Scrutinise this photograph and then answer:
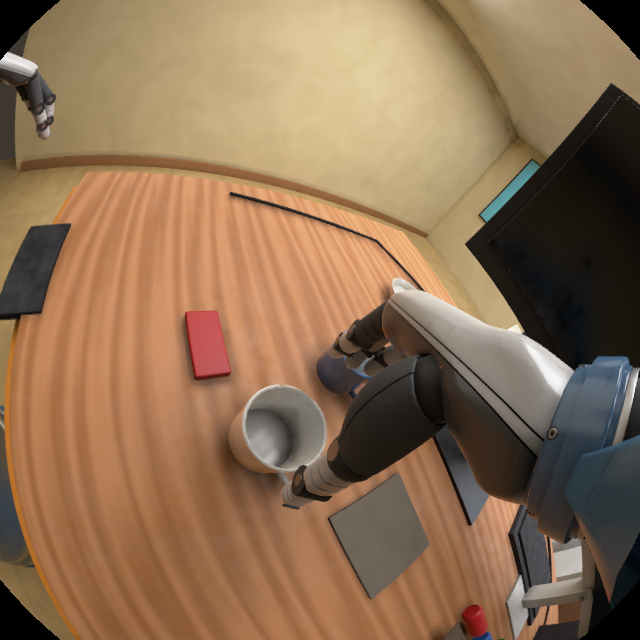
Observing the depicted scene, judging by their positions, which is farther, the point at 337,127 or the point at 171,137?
the point at 337,127

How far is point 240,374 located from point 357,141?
298.2 cm

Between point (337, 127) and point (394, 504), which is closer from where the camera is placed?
point (394, 504)

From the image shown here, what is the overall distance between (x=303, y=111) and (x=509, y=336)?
273.8 centimetres

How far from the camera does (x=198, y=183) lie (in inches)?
24.62

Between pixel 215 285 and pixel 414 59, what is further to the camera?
pixel 414 59

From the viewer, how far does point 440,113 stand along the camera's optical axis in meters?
2.155

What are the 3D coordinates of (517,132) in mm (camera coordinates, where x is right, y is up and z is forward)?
(3522, 3344, 2493)

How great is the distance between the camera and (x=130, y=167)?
59.45 inches

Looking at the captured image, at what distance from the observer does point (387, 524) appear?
330mm

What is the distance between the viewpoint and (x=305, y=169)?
2.504 meters

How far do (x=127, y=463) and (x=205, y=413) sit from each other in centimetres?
14.2

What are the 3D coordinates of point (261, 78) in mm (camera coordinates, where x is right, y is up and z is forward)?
(-515, 2128, 1404)

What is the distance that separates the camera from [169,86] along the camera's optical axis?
3.681 ft

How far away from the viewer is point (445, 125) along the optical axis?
2.340 metres

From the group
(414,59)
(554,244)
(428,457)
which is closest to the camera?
(554,244)

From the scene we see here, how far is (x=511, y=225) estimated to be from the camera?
0.398 metres

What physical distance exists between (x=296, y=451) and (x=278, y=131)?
2.680 meters

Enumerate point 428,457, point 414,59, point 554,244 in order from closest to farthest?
point 554,244
point 428,457
point 414,59

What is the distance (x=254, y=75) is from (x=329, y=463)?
2.593 meters

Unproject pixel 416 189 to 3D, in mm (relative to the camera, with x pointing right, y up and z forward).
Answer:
(1528, 2067, 3356)

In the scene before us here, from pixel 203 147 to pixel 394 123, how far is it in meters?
2.165

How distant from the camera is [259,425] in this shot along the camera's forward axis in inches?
13.67
